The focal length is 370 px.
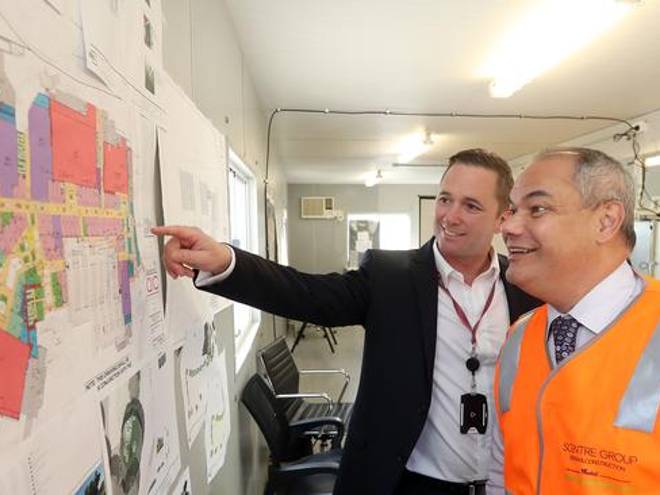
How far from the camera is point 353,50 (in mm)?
2335

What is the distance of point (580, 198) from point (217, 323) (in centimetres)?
114

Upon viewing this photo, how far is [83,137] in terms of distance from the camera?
50 cm

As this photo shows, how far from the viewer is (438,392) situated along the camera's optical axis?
47.5 inches

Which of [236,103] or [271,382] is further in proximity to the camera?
[271,382]

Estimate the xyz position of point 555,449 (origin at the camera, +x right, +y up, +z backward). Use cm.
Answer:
(49, -44, -81)

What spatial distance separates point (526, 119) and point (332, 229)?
16.9 feet

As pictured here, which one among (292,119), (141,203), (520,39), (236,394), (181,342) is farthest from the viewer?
(292,119)

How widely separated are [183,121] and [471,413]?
117 centimetres

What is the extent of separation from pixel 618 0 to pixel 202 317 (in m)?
1.94

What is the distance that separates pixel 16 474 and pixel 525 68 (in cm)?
274

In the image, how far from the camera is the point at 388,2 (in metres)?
1.81

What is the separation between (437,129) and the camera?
14.0 feet

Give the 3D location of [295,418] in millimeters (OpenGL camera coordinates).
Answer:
(-248, -1224, -2652)

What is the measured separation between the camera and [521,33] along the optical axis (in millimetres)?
2114

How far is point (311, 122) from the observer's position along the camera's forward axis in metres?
3.96

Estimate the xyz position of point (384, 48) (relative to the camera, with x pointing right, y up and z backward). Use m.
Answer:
(0.34, 1.23, -2.30)

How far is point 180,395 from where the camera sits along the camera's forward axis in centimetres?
86

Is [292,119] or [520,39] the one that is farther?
[292,119]

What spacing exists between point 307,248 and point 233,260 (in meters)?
7.60

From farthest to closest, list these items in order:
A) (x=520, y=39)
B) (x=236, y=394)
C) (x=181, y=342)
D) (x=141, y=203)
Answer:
(x=520, y=39) → (x=236, y=394) → (x=181, y=342) → (x=141, y=203)

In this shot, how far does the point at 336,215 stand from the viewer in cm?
852

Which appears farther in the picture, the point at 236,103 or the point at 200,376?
the point at 236,103
